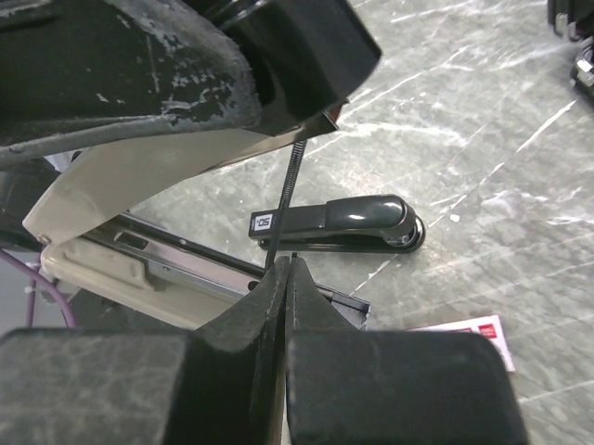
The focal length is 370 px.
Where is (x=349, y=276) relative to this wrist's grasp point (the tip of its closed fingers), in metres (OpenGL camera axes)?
(0.045, -0.030, -0.170)

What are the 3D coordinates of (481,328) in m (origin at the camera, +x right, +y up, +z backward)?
(0.128, -0.078, -0.262)

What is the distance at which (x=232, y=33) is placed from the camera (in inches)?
2.44

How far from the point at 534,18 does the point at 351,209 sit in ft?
0.85

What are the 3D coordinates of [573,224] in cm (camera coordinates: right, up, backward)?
(20.2, -0.3, -27.1)

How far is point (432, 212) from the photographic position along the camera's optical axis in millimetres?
311

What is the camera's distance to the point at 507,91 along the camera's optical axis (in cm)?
32.0

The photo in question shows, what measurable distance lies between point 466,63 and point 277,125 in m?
0.34

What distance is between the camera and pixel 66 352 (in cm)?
3.2

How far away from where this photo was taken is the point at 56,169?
1.153 ft

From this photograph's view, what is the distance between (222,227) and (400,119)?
0.686 ft

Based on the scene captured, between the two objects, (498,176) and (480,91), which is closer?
(498,176)

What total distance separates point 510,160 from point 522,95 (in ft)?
0.21

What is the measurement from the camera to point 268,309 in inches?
3.58

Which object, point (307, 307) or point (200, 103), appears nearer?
point (200, 103)

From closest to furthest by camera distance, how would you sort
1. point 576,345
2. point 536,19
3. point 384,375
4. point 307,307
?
point 384,375, point 307,307, point 576,345, point 536,19

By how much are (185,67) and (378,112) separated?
12.72 inches

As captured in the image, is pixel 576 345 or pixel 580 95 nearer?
pixel 576 345

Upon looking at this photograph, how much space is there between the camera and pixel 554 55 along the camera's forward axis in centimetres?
31.5

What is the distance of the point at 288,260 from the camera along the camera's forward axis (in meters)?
0.14

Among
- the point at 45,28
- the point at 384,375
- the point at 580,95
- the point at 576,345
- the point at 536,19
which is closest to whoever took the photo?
the point at 384,375

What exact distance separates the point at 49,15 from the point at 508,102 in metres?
0.35

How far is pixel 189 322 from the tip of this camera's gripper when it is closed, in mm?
53

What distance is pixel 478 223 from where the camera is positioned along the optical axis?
295 millimetres

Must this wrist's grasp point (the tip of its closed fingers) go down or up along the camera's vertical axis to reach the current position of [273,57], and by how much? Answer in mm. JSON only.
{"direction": "up", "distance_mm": 47}

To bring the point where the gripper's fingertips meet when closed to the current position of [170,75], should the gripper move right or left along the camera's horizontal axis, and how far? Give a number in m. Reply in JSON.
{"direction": "left", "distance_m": 0.017}

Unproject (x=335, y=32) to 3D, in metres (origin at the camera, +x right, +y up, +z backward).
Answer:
(0.006, 0.034, -0.065)
